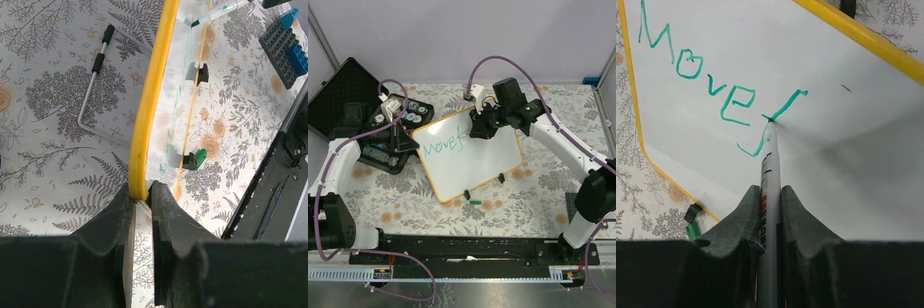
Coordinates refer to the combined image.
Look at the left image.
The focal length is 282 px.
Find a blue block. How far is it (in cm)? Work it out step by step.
Pixel: (297, 59)
Endpoints: (291, 46), (305, 73)
Apparent size = √((305 − 291)² + (73 − 46)²) = 30 px
True size ≈ 6.6 cm
Distance = focal length × true size ÷ apparent size = 282 × 6.6 ÷ 30 = 62.0 cm
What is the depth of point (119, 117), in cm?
36.9
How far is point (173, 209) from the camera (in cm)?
10.3
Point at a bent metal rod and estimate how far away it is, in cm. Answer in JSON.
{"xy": [89, 94], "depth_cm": 34.8}
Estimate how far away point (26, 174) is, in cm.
29.6
